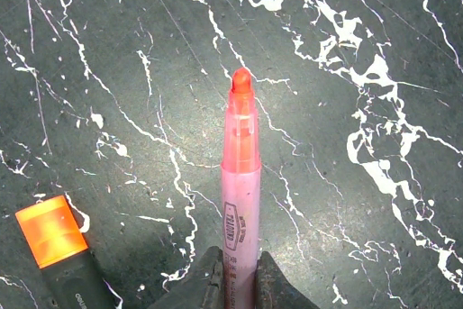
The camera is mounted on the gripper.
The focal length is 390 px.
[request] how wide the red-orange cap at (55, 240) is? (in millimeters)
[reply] 27 millimeters
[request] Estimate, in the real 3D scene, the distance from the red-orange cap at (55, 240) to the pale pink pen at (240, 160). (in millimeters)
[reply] 149 millimeters
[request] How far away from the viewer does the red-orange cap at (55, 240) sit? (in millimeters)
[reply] 208 millimeters
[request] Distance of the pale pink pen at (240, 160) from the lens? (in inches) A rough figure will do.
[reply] 4 inches
